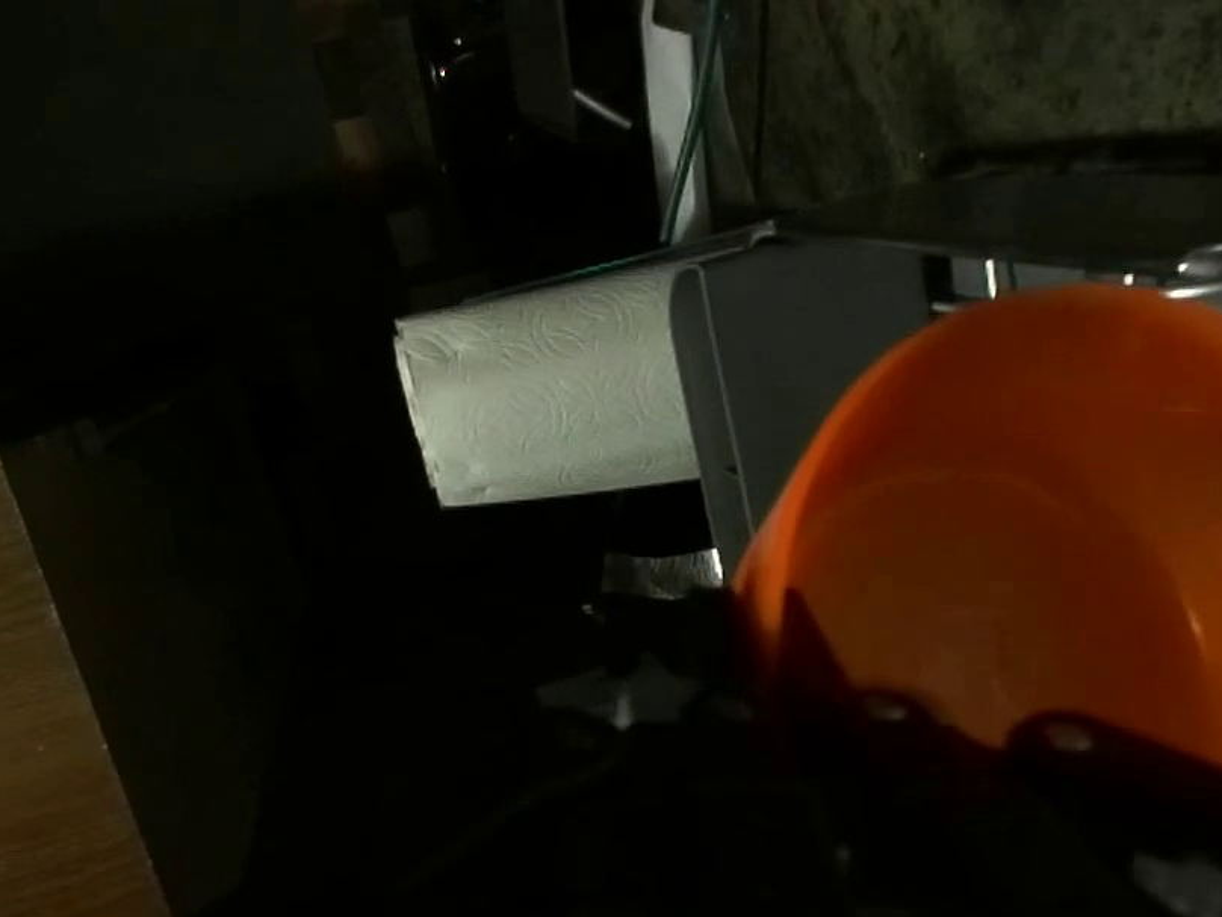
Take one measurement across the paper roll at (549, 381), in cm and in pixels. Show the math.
True span ≈ 12.9 cm
Edge pixels: (537, 289), (564, 493)
Apparent span = √((564 − 537)² + (493 − 289)²) = 206 px
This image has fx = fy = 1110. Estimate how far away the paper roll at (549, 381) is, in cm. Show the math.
Depth = focal length × true span / apparent span = 1110 × 12.9 / 206 = 69.5 cm
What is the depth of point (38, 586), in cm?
60.5
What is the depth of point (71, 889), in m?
0.642
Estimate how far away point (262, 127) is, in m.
1.626
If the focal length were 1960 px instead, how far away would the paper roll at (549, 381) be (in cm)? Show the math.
Depth = focal length × true span / apparent span = 1960 × 12.9 / 206 = 122.7 cm
